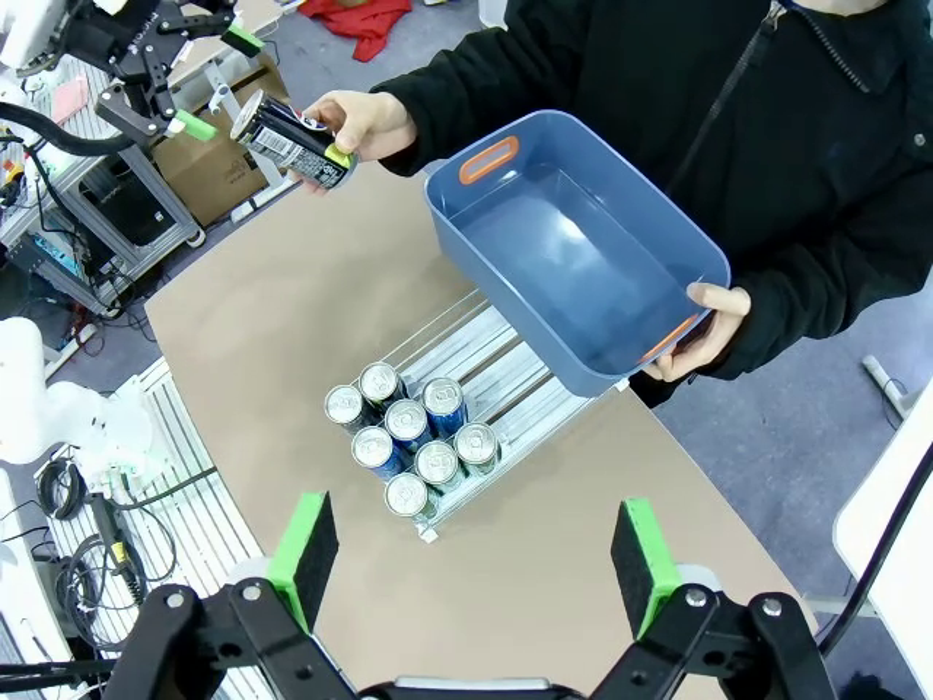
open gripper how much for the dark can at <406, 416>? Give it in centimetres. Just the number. 6.3
